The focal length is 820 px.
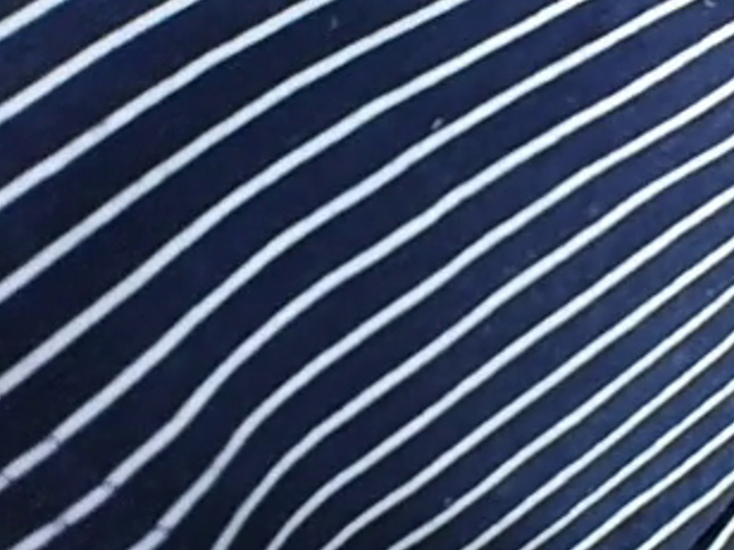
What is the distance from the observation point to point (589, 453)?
0.328 feet

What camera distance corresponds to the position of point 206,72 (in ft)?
0.25

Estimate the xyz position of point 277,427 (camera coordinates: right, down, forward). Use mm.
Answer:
(-10, 16, 87)

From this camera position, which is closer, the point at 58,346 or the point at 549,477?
the point at 58,346

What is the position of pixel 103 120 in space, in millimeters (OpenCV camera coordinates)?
(-25, -14, 74)

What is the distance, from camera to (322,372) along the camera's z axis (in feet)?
0.28

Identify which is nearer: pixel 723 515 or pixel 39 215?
pixel 39 215

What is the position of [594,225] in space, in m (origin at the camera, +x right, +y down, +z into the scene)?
(0.027, -0.006, 0.093)

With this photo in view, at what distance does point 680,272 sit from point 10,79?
8.0 centimetres

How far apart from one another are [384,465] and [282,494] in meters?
0.01

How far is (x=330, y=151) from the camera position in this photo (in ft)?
0.27

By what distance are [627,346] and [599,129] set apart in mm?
28

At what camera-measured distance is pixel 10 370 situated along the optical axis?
0.250ft

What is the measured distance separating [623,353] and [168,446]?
0.06 metres

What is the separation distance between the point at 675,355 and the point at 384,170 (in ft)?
0.15

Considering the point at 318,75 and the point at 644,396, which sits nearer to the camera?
the point at 318,75

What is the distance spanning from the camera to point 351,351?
8.7 cm

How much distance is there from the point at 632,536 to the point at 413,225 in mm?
56

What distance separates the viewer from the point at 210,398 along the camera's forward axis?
83 millimetres

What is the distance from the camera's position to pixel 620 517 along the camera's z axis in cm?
10.4

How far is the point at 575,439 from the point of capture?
99 mm
